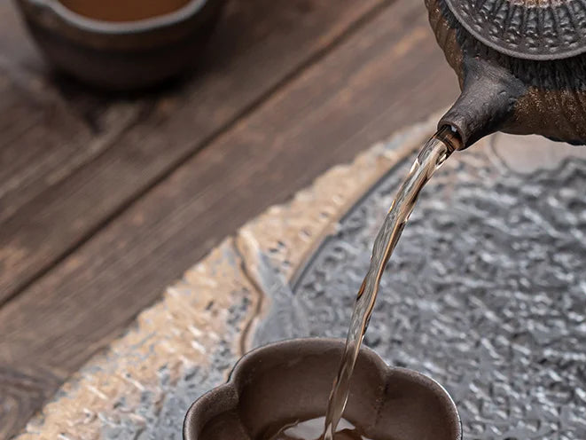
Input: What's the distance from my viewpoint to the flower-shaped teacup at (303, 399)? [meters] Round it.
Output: approx. 0.52 meters
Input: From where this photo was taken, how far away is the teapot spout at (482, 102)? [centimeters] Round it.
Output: approx. 47 centimeters
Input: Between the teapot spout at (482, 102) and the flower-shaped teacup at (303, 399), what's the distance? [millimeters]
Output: approx. 94 millimeters
